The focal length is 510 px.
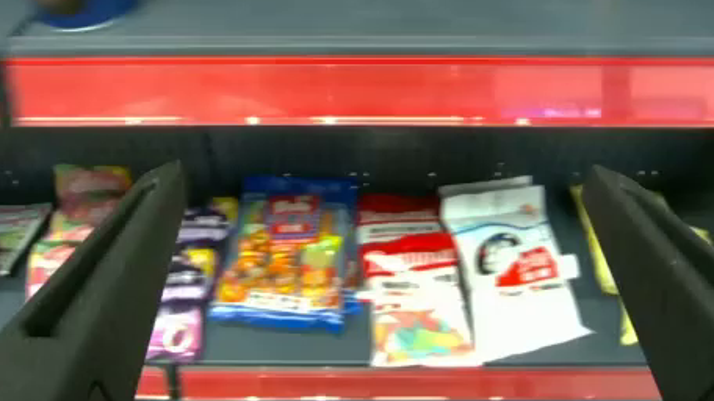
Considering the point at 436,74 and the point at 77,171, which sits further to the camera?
the point at 77,171

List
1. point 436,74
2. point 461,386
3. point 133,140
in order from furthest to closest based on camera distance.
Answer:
point 133,140, point 461,386, point 436,74

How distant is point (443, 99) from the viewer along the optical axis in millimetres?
307

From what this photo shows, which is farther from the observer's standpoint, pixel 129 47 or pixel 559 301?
pixel 559 301

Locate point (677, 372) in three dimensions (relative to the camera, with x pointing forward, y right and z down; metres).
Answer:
(0.091, 0.057, 0.030)

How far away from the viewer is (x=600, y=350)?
24.31 inches

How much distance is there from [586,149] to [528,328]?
288mm

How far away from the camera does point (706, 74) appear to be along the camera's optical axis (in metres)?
0.302

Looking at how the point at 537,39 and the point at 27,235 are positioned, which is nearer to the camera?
the point at 537,39

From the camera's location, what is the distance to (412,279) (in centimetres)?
63.3

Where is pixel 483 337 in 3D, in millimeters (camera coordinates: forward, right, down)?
(614, 150, 164)

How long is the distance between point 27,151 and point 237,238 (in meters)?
0.354

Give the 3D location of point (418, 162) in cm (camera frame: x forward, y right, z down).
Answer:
(75.4, 9.0, -5.6)

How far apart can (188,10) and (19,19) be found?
10.9 cm

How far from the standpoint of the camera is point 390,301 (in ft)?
2.047

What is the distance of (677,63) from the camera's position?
0.301m

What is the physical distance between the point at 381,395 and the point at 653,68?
46.5 centimetres

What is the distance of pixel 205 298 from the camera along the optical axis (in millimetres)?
643

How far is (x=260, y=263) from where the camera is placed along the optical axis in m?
0.654

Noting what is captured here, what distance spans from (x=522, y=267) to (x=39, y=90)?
54.4 cm

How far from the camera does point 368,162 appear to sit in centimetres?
75.2

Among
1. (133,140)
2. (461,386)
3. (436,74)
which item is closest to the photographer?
(436,74)

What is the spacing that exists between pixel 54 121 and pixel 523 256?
1.761 ft
